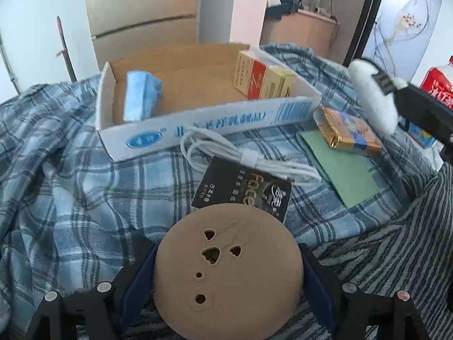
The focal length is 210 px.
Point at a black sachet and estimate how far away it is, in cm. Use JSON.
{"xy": [243, 189], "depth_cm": 14.1}
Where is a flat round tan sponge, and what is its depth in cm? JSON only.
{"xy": [230, 275], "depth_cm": 9.2}
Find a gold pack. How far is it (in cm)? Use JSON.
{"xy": [347, 129], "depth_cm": 19.6}
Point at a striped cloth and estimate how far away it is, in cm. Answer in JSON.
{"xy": [376, 265], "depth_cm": 11.1}
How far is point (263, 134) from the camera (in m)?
0.213
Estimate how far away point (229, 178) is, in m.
0.146
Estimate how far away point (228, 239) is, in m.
0.105
